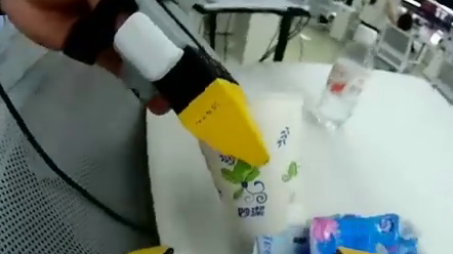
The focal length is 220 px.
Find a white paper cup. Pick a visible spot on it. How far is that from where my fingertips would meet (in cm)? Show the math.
Where the fingertips would meet: at (265, 235), depth: about 12.8 cm
White paper cup: at (259, 195), depth: about 12.1 cm
Ahead = object depth - fingertip depth = 12.1 - 12.8 = -0.7 cm
Right of the fingertips: about -0.4 cm
Down from the fingertips: about -2.8 cm
Total distance = sqrt(ahead^2 + right^2 + down^2) = sqrt((-0.7)^2 + (-0.4)^2 + (-2.8)^2) = 2.9 cm
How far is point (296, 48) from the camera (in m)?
2.51
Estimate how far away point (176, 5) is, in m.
0.12
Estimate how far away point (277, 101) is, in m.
0.12
